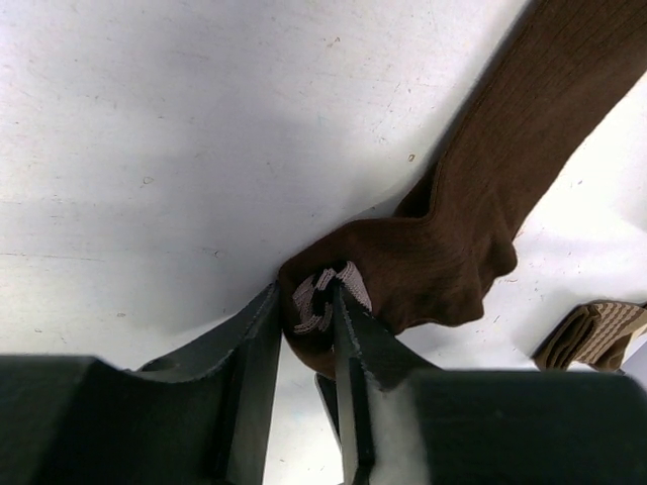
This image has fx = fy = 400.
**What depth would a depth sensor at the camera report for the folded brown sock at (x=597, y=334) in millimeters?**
384

